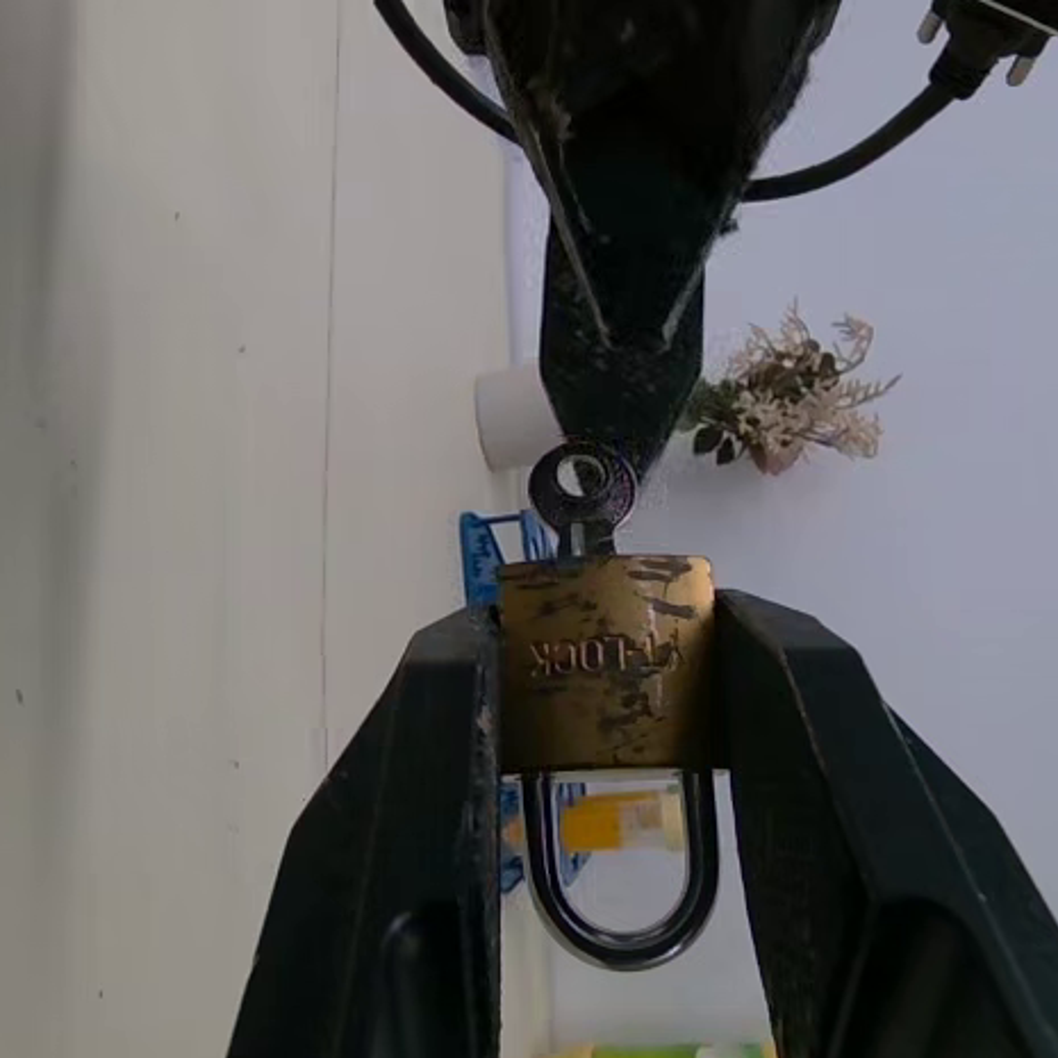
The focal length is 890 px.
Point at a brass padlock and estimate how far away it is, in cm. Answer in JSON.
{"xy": [606, 635], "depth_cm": 9.4}
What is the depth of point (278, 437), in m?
0.337
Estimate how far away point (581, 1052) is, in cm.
62.5
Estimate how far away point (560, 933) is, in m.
0.101
